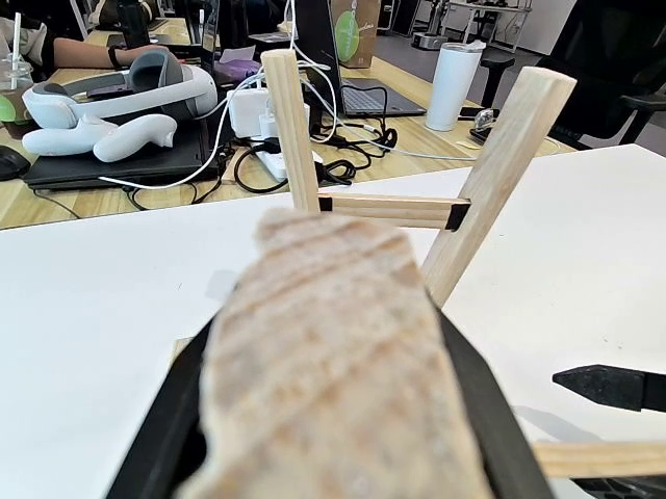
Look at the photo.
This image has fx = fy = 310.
please estimate depth for the spot at (x=610, y=237)
Measure in centimeters. No need to be exact.

~47 cm

Is the spot at (x=219, y=283) further away from the camera than the spot at (x=37, y=198)? Yes or no?

No

depth from camera for the spot at (x=143, y=282)
Measure in centimeters. No need to be exact.

~35 cm

depth from camera for the spot at (x=462, y=474)
Measure in centimeters. No need to be exact.

~5 cm

Of the spot at (x=88, y=385) and the spot at (x=70, y=466), which sits deeper in the scene?

The spot at (x=88, y=385)

how far apart the spot at (x=219, y=283) and the spot at (x=70, y=466)
Measure in centimeters. No need to be exact.

~19 cm

Judging from the image, how far is the spot at (x=37, y=198) from the spot at (x=143, y=282)? Measure in centimeters. No need to be exact.

~26 cm

